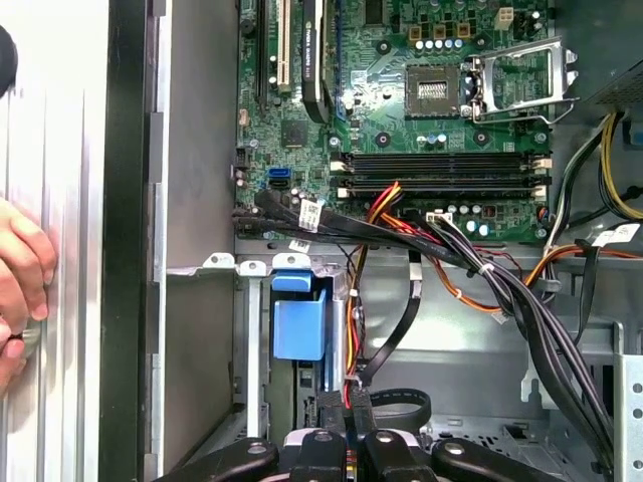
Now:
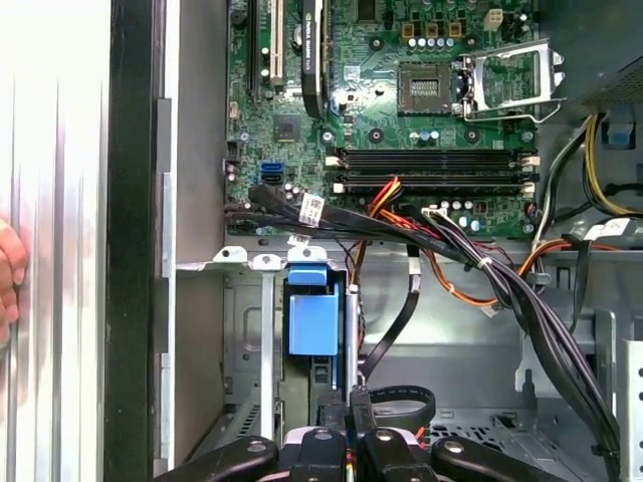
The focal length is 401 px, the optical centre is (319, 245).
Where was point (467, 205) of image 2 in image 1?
[475, 209]
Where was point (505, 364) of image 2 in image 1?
[517, 372]
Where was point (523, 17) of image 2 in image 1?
[536, 14]
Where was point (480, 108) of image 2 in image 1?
[490, 110]
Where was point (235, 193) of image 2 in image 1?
[244, 198]
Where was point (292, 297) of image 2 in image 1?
[277, 303]
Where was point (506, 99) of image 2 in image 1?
[517, 100]
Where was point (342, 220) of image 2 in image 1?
[339, 225]
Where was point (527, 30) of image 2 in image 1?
[540, 28]
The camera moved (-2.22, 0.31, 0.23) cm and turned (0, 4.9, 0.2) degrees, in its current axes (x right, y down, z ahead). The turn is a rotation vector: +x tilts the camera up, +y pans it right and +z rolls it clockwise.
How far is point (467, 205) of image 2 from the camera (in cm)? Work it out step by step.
Same point in image 1: (475, 209)
Lens distortion: small
With the camera's turn undone = (475, 209) rotated by (0, -4.9, -0.2) degrees = (437, 210)
Parallax in x = 437 − 467 = -30 px
Pixels from centre = 437 − 319 = 118 px
Depth = (focal length × move right − pixels from centre × move ahead) / parallax = (401 × (-2.22) − 118 × 0.23) / (-30) = (-890.22 − 27.14) / (-30) = -917.36 / (-30) = 30.6 cm
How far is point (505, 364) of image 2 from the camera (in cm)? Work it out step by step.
Same point in image 1: (517, 372)
Lens distortion: small
With the camera's turn undone = (517, 372) rotated by (0, -4.9, -0.2) degrees = (476, 367)
Parallax in x = 476 − 505 = -29 px
Pixels from centre = 476 − 319 = 157 px
Depth = (focal length × move right − pixels from centre × move ahead) / parallax = (401 × (-2.22) − 157 × 0.23) / (-29) = (-890.22 − 36.11) / (-29) = -926.33 / (-29) = 31.9 cm
